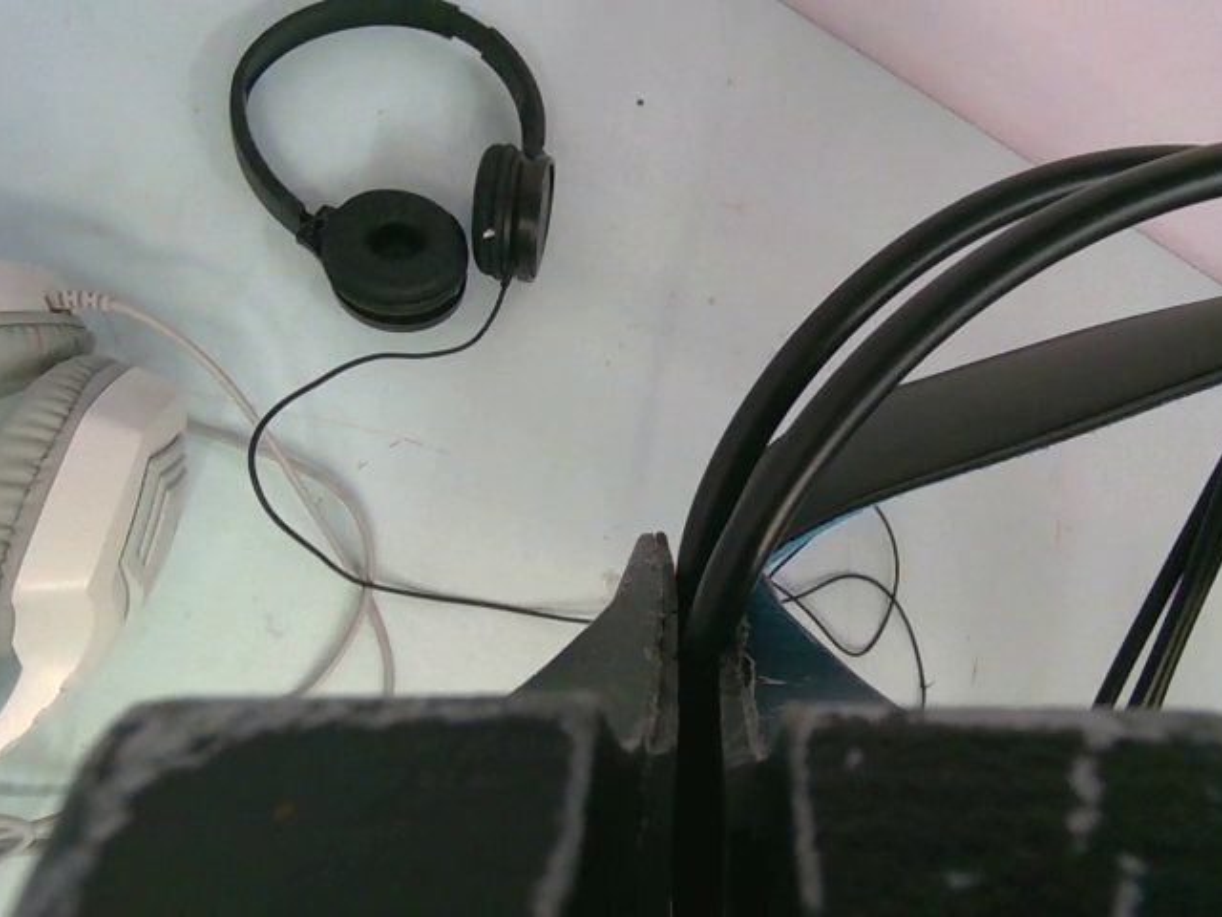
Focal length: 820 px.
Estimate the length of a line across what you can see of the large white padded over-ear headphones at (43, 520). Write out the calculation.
Actual span ≈ 16.3 cm
Edges: (43, 272), (43, 711)
Span in pixels = 711 - 272 = 439 px
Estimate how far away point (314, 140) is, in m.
0.424
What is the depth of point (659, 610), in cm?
10.8
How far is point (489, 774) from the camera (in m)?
0.033
